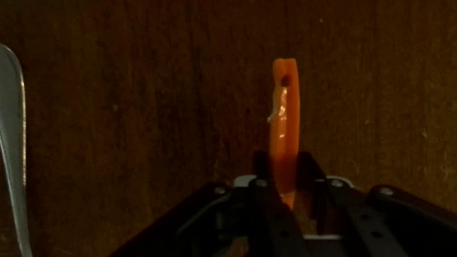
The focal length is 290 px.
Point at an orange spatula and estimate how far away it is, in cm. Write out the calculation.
Location: (284, 124)
Edges: (269, 133), (299, 134)
Span in the image = √((299 − 269)² + (134 − 133)²) = 30 px
True span ≈ 1.6 cm
Distance from the camera = focal length × true span ÷ span in the image = 290 × 1.6 ÷ 30 = 15.5 cm
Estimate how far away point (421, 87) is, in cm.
19.9
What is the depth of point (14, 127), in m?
0.169
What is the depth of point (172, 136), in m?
0.181
